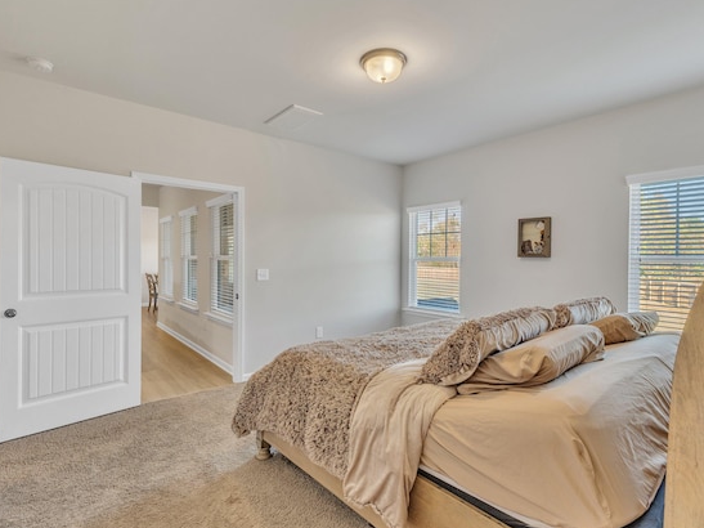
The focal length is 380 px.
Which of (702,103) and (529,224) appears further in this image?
(529,224)

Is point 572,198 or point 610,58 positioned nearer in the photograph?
point 610,58

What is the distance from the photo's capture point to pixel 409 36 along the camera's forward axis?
2256 millimetres

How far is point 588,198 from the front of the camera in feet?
11.4

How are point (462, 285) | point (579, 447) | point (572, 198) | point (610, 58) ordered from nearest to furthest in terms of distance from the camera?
1. point (579, 447)
2. point (610, 58)
3. point (572, 198)
4. point (462, 285)

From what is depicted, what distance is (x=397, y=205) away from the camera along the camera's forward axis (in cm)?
526

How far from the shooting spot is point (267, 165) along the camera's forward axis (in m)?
4.05

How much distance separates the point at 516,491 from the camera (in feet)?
3.93

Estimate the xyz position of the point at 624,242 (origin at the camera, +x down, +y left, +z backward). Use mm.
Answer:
(-184, -2370, -3265)

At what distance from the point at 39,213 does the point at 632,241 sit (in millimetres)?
4697

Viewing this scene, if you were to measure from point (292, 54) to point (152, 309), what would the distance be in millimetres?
7841

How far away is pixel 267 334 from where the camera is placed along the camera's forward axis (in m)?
4.10

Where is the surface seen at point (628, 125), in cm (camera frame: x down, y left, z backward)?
(-118, -235, -320)

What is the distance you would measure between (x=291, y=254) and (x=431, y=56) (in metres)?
2.50

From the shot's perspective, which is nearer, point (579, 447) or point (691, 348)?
point (691, 348)

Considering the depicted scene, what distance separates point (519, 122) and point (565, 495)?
3367mm

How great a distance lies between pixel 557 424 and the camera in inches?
45.5

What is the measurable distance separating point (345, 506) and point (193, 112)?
3.33 m

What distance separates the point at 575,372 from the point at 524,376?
31cm

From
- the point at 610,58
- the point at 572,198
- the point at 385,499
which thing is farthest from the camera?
the point at 572,198

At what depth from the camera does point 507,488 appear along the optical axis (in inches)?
48.0

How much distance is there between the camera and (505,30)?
2187mm

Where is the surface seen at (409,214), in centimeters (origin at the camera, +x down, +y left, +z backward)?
(-68, -80, -521)
